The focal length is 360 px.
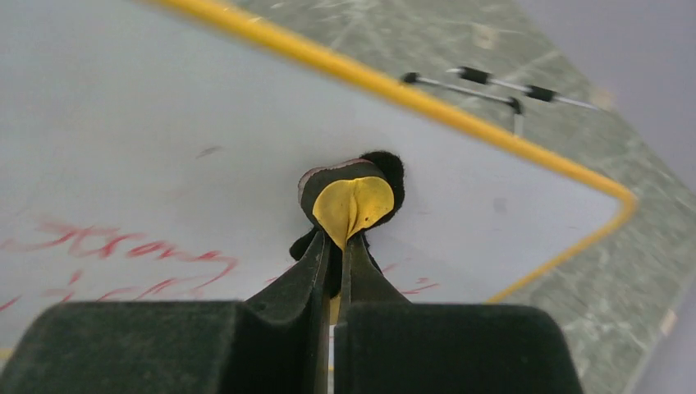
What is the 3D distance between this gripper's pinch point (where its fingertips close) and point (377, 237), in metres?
0.02

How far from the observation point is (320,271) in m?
0.10

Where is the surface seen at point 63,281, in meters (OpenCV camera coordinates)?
(-0.144, 0.043, 0.174)

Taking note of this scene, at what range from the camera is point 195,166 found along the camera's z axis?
13.3cm

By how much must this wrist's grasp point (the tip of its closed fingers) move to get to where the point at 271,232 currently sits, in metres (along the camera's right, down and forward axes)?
(-0.032, -0.002, 0.014)

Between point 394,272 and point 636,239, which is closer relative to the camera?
point 394,272

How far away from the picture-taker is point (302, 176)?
13.8cm

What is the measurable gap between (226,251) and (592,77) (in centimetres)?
51.7

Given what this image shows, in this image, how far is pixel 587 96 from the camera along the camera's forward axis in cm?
47.2

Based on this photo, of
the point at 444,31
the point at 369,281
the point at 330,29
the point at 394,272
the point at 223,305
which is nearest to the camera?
the point at 223,305

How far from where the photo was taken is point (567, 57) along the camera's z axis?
1.554 ft

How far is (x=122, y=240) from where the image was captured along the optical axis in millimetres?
160

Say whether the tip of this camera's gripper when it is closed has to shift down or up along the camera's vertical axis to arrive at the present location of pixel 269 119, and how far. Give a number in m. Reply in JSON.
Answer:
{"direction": "up", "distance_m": 0.045}

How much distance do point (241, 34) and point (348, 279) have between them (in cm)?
7.5

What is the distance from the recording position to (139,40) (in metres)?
0.10

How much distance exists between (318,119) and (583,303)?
17.37 inches

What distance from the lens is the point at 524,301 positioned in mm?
405

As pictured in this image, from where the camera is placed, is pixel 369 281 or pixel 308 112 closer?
pixel 369 281

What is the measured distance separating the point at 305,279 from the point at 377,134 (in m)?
0.06

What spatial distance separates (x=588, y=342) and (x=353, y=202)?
1.420ft

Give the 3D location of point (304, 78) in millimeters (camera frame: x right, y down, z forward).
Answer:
(-16, -37, 114)

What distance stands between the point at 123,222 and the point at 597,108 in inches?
21.53

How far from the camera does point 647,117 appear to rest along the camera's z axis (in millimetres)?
459

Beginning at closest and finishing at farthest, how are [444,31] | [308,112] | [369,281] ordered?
1. [369,281]
2. [308,112]
3. [444,31]

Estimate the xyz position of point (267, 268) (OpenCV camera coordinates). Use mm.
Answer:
(-44, 37, 181)

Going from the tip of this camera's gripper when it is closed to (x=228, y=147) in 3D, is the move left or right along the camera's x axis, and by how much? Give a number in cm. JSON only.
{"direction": "left", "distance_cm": 4.0}

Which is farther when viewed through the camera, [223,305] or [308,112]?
[308,112]
